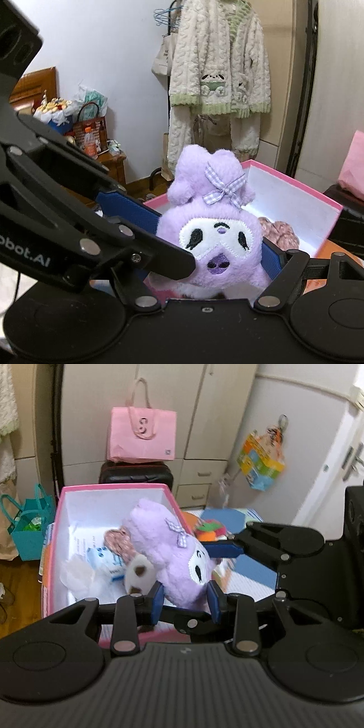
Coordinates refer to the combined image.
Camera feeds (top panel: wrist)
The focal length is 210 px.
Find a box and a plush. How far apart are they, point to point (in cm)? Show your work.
Box: at (294, 181), depth ≈ 35.4 cm
Plush: at (216, 213), depth ≈ 12.7 cm
Gap in the image plane ≈ 15.6 cm
Depth gap = 35.4 - 12.7 = 22.7 cm
Distance = √(gap in the image plane² + depth gap²) = √(15.6² + 22.7²) = 27.5 cm
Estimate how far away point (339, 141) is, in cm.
83.1
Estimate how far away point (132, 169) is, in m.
1.533
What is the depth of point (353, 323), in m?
0.036
